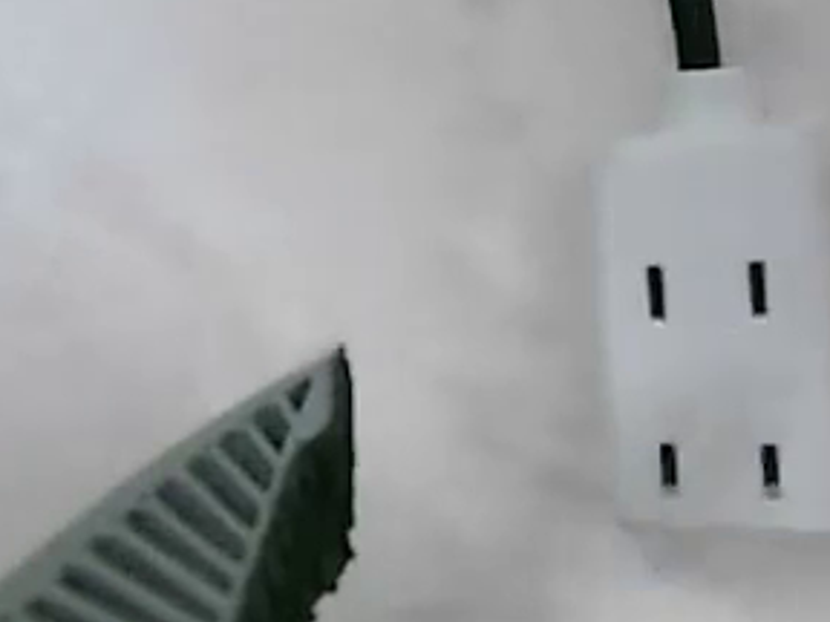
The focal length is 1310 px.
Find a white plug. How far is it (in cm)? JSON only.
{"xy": [713, 237], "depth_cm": 15.3}
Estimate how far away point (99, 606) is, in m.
0.095
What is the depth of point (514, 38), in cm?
15.9
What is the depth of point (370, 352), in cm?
16.9
